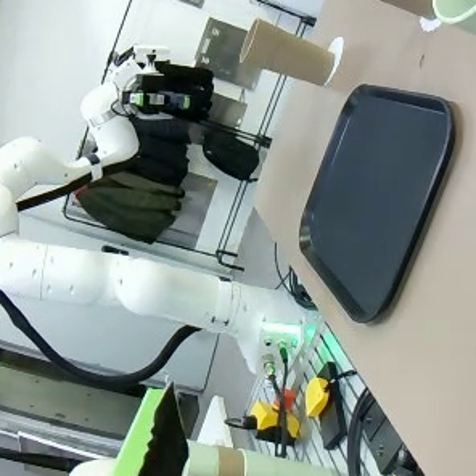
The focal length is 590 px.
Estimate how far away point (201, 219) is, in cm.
455.0
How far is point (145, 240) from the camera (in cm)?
431.7
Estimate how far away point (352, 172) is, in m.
0.79
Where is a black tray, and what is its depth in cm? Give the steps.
Pixel: (391, 145)
Edge pixels: (334, 295), (412, 94)
Size in pixels = sqrt((412 - 334)^2 + (295 - 94)^2) = 216 px
Physical size: about 26.3 cm
Distance = focal length * physical size / size in pixels = 590 * 26.3 / 216 = 71.8 cm
